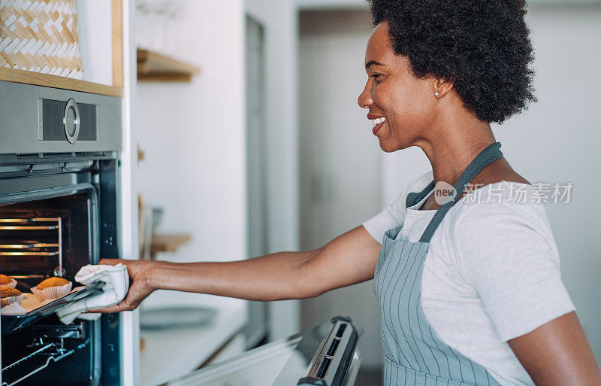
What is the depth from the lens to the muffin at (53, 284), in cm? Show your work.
Edges: (36, 287), (69, 281)
Actual size across the line of sight ≈ 5.9 cm
Size in pixels = sqrt((69 - 36)^2 + (287 - 281)^2) = 34 px
Focal length ≈ 600 px
Distance from the camera = focal length * actual size / size in pixels = 600 * 5.9 / 34 = 104.1 cm
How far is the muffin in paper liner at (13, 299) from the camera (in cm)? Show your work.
Edges: (0, 300), (23, 295)
Actual size across the line of sight ≈ 3.8 cm
Size in pixels = sqrt((23 - 0)^2 + (300 - 295)^2) = 24 px
Distance from the camera = focal length * actual size / size in pixels = 600 * 3.8 / 24 = 95.0 cm
